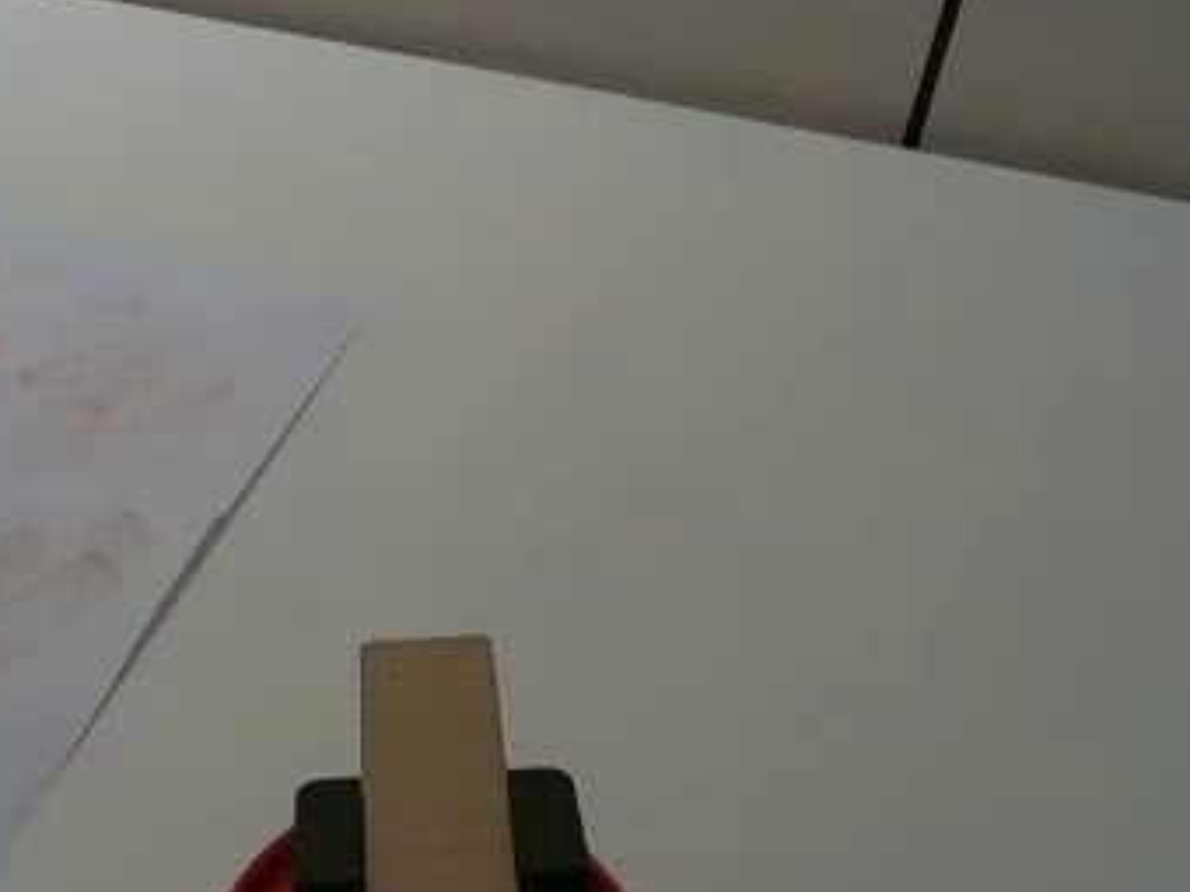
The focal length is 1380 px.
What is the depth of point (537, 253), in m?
0.350
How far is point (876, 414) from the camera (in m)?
0.307
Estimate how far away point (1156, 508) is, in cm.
28.7
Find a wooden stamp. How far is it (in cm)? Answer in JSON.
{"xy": [435, 830], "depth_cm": 16.7}
